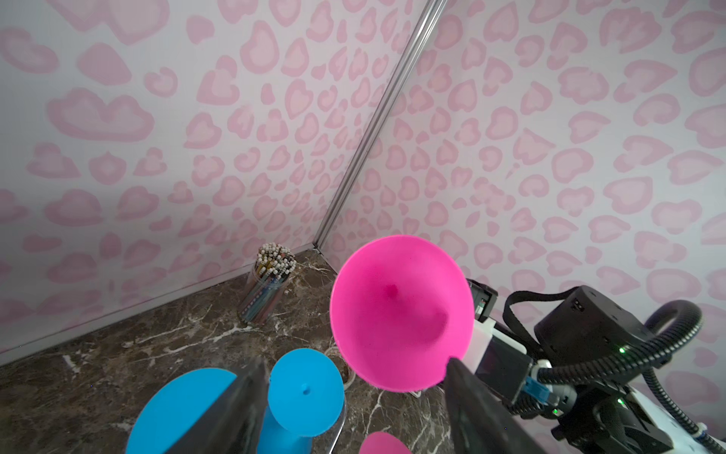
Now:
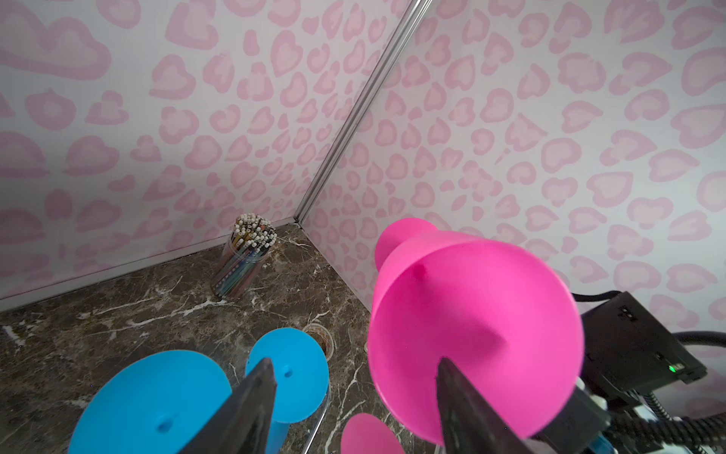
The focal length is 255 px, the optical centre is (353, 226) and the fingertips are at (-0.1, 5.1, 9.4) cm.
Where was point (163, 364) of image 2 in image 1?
[190, 382]
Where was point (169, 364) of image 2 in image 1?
[195, 382]
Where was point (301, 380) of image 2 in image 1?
[318, 397]
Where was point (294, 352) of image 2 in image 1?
[311, 371]
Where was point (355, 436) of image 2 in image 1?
[372, 452]
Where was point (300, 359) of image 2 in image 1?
[316, 377]
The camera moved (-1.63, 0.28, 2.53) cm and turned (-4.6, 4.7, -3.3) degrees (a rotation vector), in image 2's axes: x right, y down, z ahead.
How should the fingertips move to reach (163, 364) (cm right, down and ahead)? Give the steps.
In image 1: (190, 382)
Lens distortion: small, but non-square pixels can throw off triangulation
Depth ≈ 16.6 cm
Right of the camera ≈ -12.4 cm
Down from the camera ≈ 8.4 cm
Offset = (right, down, depth) - fingertips = (-12.4, 8.4, 16.6) - (-0.1, 5.1, 9.4) = (-12.3, 3.3, 7.2) cm
Between the fingers? no
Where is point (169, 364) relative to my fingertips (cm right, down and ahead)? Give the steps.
In image 1: (195, 382)
Lens distortion: small, but non-square pixels can throw off triangulation
Depth ≈ 16.8 cm
Right of the camera ≈ -12.1 cm
Down from the camera ≈ 8.5 cm
Offset = (right, down, depth) - fingertips = (-12.1, 8.5, 16.8) - (-0.1, 5.1, 9.4) = (-12.0, 3.4, 7.4) cm
Between the fingers? no
